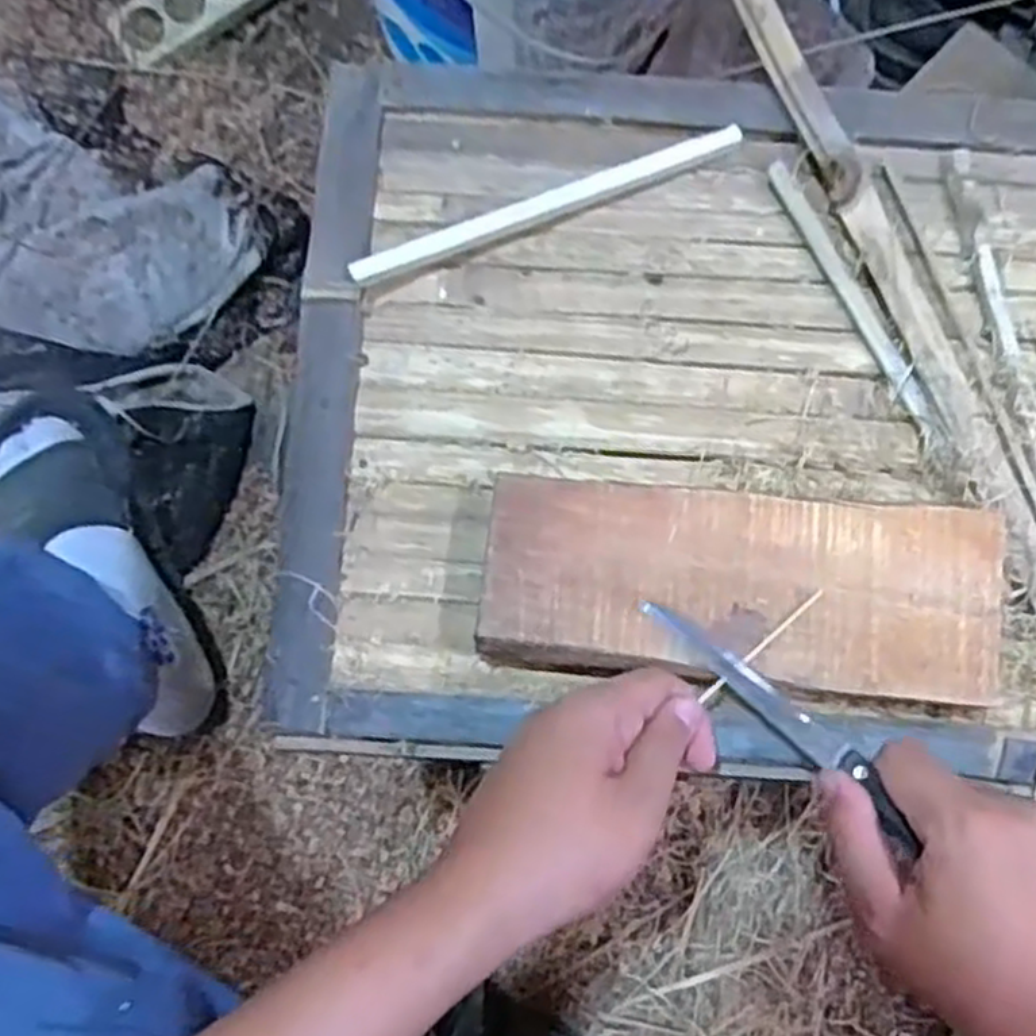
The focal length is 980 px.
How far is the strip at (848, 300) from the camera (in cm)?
47.5
